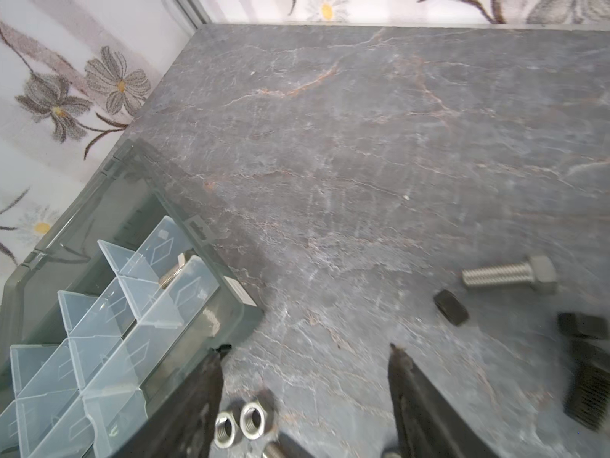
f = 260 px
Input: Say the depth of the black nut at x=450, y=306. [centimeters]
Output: 18.0 centimeters
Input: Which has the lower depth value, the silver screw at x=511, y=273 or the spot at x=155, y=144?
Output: the silver screw at x=511, y=273
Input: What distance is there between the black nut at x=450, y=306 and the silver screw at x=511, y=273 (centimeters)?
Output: 5.3 centimeters
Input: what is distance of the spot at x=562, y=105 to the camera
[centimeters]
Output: 21.3 centimeters
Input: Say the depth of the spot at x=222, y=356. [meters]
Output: 0.227 meters
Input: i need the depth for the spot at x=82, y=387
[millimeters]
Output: 225 millimeters
